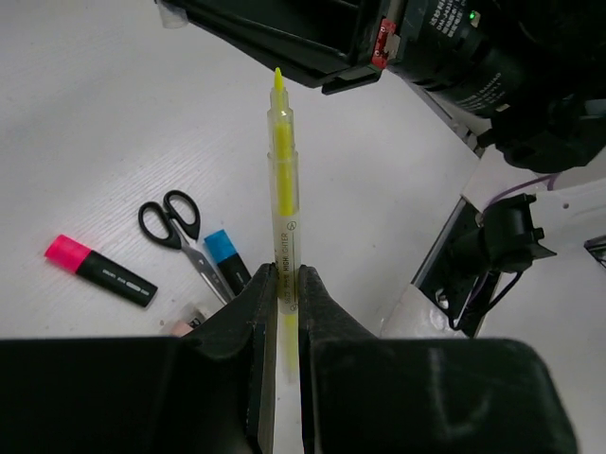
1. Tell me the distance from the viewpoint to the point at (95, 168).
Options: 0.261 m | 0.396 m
0.396 m
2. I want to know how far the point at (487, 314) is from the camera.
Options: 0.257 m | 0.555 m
0.555 m
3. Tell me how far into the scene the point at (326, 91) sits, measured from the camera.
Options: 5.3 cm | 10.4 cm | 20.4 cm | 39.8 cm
20.4 cm
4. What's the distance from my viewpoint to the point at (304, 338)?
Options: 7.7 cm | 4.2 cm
7.7 cm
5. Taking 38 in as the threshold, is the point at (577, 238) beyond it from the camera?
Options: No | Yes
No
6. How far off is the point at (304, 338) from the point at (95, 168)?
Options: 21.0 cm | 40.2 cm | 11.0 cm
40.2 cm
